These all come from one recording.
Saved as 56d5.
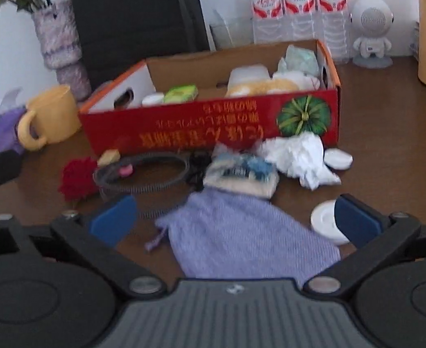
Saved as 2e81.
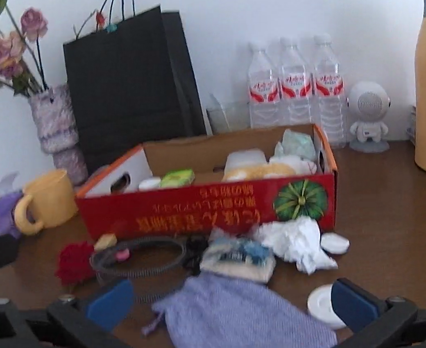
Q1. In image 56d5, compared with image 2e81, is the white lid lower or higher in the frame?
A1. Higher.

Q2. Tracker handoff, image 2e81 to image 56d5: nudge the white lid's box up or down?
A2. Up.

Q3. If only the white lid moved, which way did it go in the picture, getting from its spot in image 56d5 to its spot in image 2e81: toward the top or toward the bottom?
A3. Toward the bottom.

